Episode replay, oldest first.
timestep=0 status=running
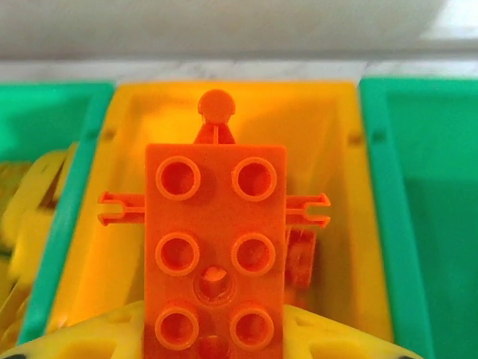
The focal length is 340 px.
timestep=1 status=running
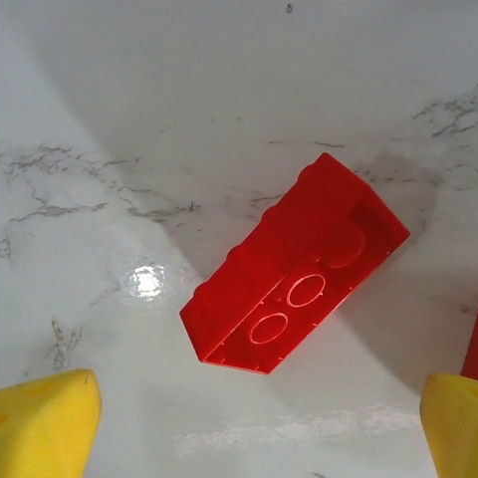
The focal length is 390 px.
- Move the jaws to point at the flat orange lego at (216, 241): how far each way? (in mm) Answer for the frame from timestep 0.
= 1 right, then 30 up
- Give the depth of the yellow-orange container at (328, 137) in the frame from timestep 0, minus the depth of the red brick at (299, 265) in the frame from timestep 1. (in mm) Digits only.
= 70
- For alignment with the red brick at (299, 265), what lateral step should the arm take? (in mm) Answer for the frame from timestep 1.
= 10 right
